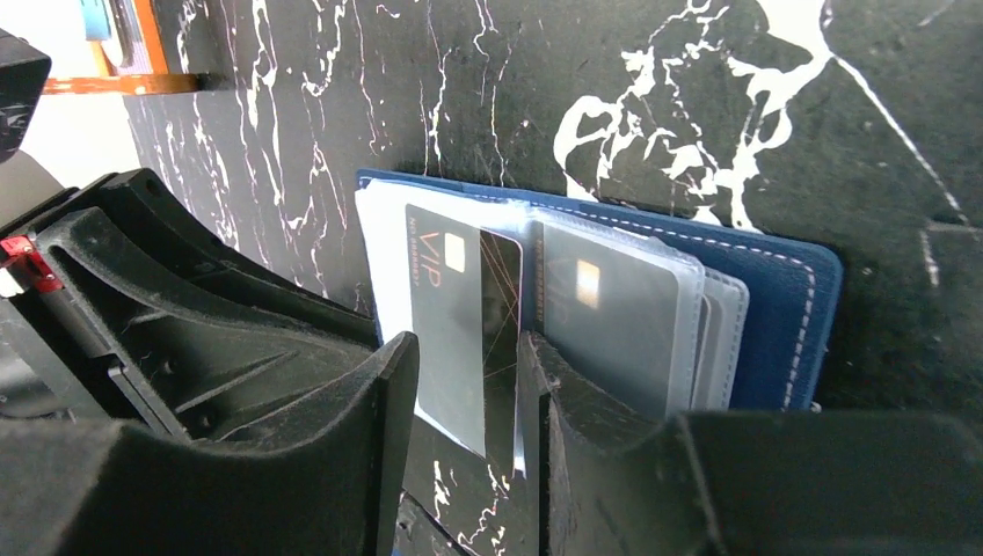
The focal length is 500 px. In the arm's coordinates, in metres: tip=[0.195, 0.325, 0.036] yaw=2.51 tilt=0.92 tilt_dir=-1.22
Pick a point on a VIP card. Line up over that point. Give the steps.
VIP card: pixel (464, 313)
Where the gripper would land: (494, 329)
Offset right in the image ≈ -0.013 m
Offset up in the image ≈ 0.001 m
Image right, in the arm's axes = (cos(yaw), sin(yaw)) = (cos(2.51), sin(2.51)) = (-0.807, 0.590)
Image up, in the arm's axes = (-sin(yaw), cos(yaw)) = (-0.590, -0.807)
Move = offset right · image right + offset up · image up = -0.013 · (-0.807, 0.590) + 0.001 · (-0.590, -0.807) = (0.010, -0.008) m
Target = tip + move = (0.195, 0.325) + (0.010, -0.008) = (0.205, 0.317) m
Length of the move = √(0.010² + (-0.008)²) = 0.013 m
Lined up before moving (within 0.02 m)? 0.013 < 0.02, so yes
